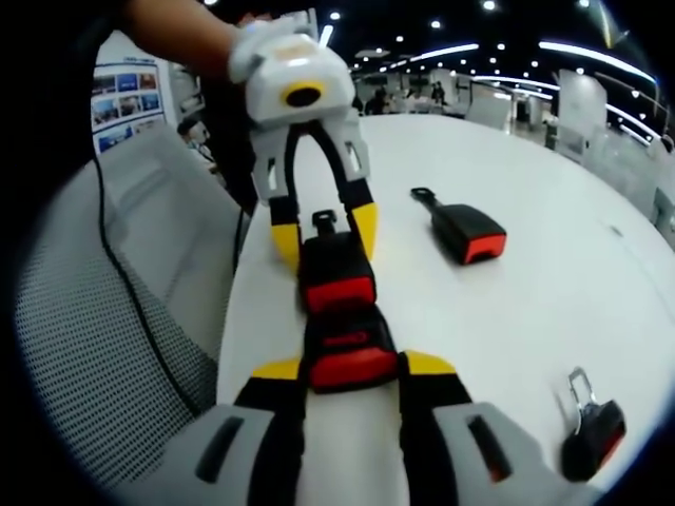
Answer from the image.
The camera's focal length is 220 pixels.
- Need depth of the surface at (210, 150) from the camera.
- Maybe 85 cm.
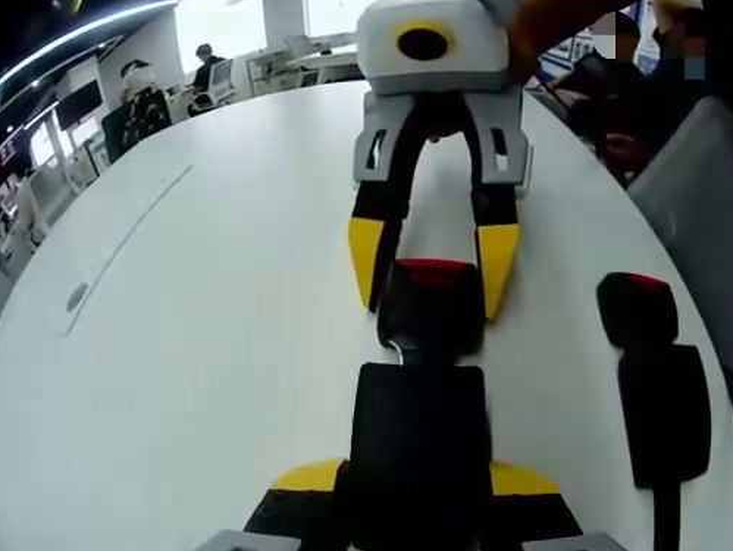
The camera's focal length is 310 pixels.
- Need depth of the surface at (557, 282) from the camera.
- Maybe 17 cm.
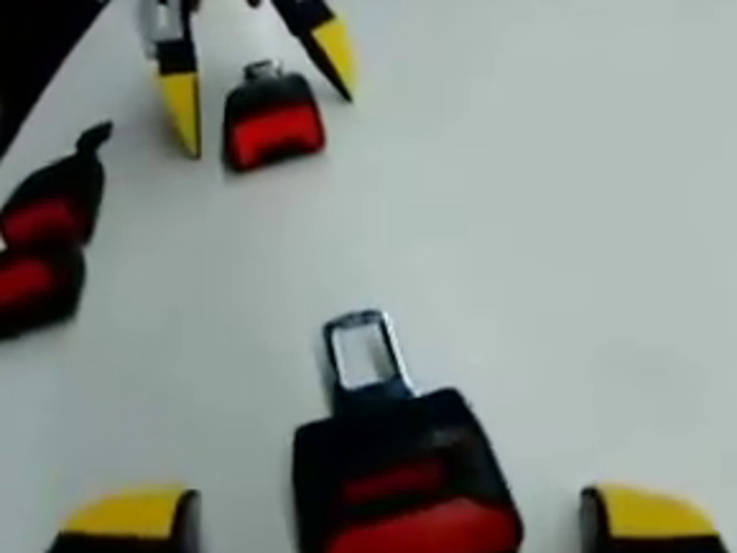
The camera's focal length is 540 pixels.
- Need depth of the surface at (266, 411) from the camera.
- Maybe 16 cm.
